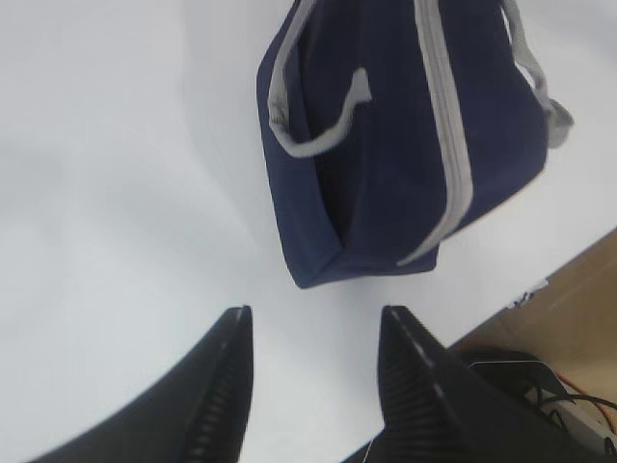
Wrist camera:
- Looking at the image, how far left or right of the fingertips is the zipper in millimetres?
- 68 mm right to line up with the zipper.
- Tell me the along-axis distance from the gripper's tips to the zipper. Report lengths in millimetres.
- 166 mm forward.
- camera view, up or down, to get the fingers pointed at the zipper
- I'd say up.
